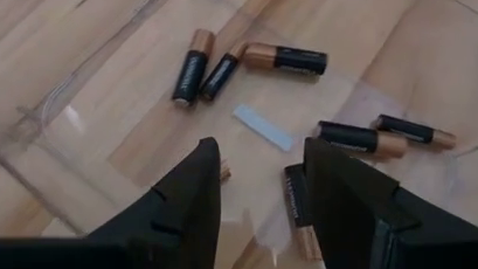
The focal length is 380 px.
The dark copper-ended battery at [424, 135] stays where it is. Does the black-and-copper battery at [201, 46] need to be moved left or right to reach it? right
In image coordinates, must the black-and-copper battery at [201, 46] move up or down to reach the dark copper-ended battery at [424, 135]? down
